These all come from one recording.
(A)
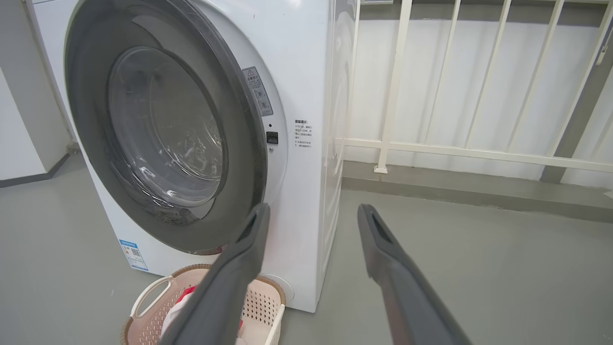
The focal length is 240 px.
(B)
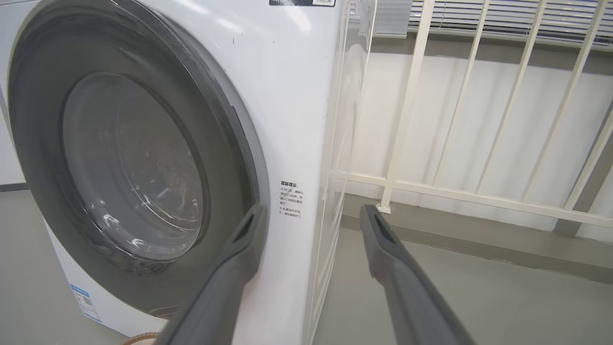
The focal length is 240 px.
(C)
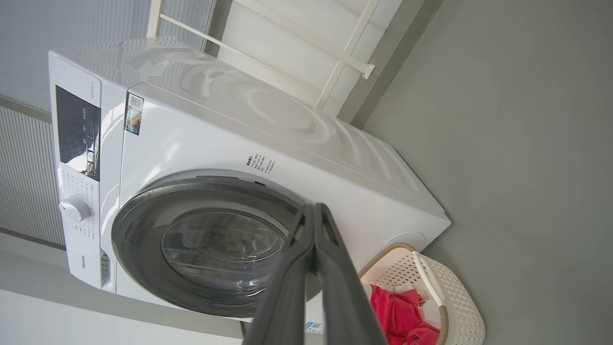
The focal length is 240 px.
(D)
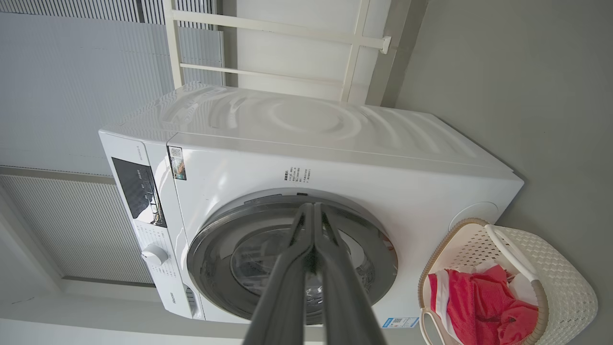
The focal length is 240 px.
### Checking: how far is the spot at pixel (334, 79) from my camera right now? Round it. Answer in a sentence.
The picture puts the spot at pixel (334, 79) at a depth of 1.22 m.

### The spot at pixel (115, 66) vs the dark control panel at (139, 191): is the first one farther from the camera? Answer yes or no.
Yes.

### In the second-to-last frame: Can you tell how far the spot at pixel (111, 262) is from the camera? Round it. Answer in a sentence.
Relative to the camera, the spot at pixel (111, 262) sits at a depth of 0.54 m.

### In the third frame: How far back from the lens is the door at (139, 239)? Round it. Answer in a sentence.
Relative to the camera, the door at (139, 239) sits at a depth of 0.47 m.

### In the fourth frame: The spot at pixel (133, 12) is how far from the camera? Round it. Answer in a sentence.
The camera sees the spot at pixel (133, 12) at a depth of 0.95 m.

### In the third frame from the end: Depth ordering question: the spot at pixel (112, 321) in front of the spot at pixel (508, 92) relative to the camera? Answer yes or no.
Yes.

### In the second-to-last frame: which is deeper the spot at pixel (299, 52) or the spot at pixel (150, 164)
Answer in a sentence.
Of the spot at pixel (299, 52) and the spot at pixel (150, 164), the one sitting further away is the spot at pixel (299, 52).

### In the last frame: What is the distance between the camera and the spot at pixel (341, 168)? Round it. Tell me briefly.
The depth of the spot at pixel (341, 168) is 0.43 m.

